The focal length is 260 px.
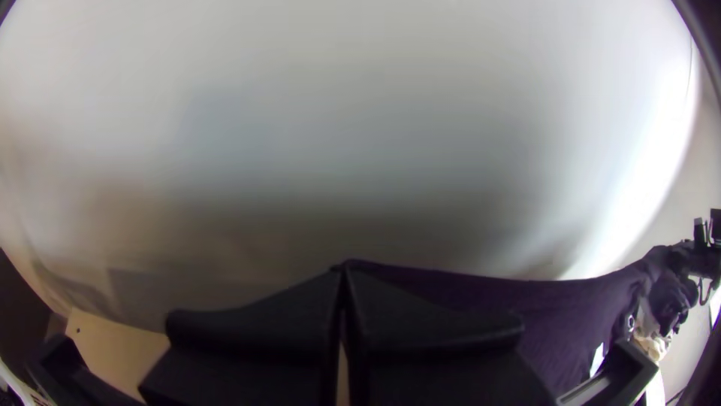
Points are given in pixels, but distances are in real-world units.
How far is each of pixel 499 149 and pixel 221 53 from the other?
0.908 ft

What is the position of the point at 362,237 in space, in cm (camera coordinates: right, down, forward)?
(2.2, 3.2, 28.4)

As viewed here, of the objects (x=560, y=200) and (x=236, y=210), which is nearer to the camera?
(x=236, y=210)

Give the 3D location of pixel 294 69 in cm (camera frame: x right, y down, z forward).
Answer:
(-3.4, -9.8, 16.3)

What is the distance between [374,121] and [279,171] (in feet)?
0.302

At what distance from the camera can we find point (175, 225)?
0.231 metres

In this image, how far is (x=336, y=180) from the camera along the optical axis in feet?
0.774

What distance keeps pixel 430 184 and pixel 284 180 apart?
147 mm

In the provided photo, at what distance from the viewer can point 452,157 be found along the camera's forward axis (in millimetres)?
239

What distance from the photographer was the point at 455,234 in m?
0.318

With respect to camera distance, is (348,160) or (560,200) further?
(560,200)

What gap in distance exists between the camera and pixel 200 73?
0.490ft

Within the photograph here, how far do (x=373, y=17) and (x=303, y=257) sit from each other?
0.246 m

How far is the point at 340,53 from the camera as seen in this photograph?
16.0cm

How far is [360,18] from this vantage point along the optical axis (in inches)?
5.64

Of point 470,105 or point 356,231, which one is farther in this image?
point 356,231

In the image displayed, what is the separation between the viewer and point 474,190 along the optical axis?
0.901 feet

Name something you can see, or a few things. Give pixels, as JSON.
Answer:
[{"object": "shirt", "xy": [481, 301]}]
